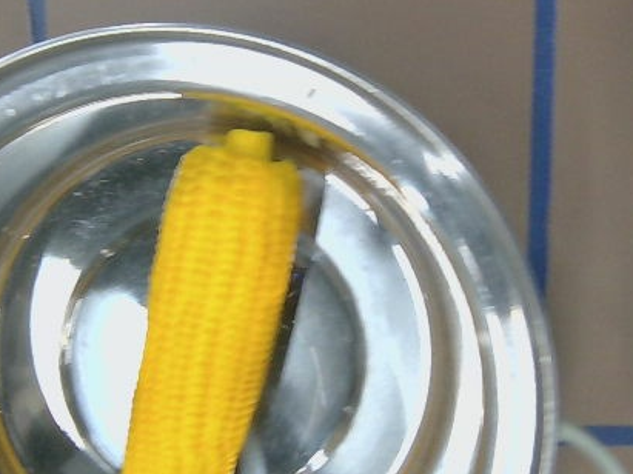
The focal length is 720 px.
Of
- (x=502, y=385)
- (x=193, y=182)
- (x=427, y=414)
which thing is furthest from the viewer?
(x=427, y=414)

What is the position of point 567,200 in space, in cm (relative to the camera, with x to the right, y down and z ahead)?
(11.9, -1.7, 34.5)

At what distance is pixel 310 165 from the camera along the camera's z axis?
0.306 m

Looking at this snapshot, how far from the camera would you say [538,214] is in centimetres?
34.5

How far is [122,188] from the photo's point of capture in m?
0.312

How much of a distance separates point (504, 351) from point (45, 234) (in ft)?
0.656

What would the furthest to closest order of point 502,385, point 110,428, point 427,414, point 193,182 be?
point 110,428
point 427,414
point 193,182
point 502,385

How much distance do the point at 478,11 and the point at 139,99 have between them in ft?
0.561

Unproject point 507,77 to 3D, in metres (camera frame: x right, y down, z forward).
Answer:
(0.090, -0.075, 0.343)

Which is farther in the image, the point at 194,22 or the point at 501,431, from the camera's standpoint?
the point at 194,22

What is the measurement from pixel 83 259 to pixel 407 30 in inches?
7.29

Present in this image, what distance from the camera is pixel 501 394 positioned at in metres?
0.250

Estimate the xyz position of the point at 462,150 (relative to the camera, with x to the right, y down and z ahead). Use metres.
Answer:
(0.069, -0.041, 0.344)

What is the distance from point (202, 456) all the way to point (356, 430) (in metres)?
0.074

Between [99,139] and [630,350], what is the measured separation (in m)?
0.263

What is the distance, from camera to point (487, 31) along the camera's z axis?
342mm

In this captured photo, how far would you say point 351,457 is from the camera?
314 mm

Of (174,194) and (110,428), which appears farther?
(110,428)

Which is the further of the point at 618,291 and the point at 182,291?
the point at 618,291

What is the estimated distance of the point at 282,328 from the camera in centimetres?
32.2

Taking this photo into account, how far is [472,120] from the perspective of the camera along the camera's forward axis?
1.127 feet

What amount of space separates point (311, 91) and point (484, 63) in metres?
0.132

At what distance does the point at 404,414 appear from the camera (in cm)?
31.3
